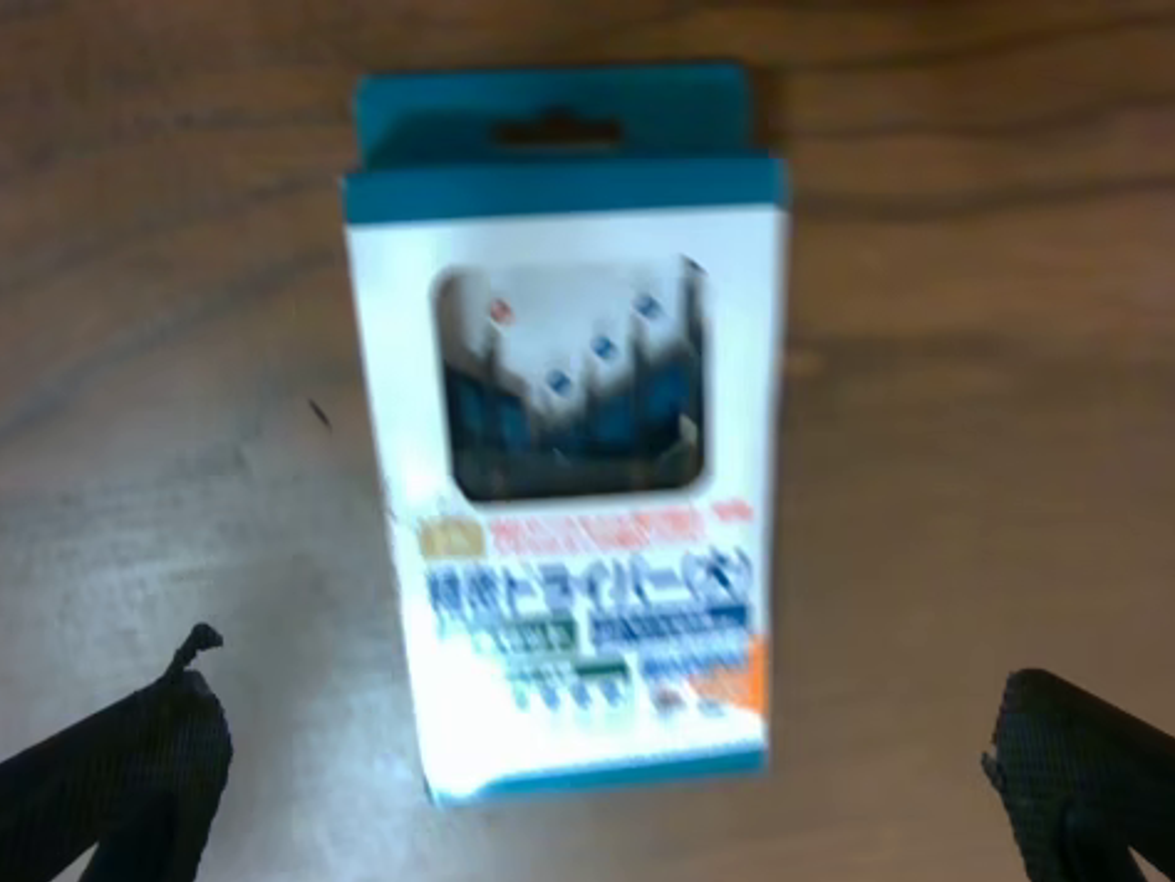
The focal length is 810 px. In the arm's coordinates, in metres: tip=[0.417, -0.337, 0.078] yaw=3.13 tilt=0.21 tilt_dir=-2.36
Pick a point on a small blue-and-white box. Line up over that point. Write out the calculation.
Small blue-and-white box: pixel (576, 419)
Spot straight below the gripper: (553, 528)
Offset right in the picture ~ 0.005 m
Offset up in the picture ~ 0.022 m
Picture right, in the arm's axes = (cos(yaw), sin(yaw)) = (cos(3.13), sin(3.13)) = (-1.000, 0.012)
Picture up, in the arm's axes = (-sin(yaw), cos(yaw)) = (-0.012, -1.000)
Move = offset right * picture right + offset up * picture up = 0.005 * (-1.000, 0.012) + 0.022 * (-0.012, -1.000) = (-0.005, -0.022) m
Goal = tip + move = (0.417, -0.337) + (-0.005, -0.022) = (0.412, -0.359) m
Distance to move = sqrt((-0.005)**2 + (-0.022)**2) = 0.023 m
Already lined up (within 0.02 m)? 0.023 >= 0.02, so no
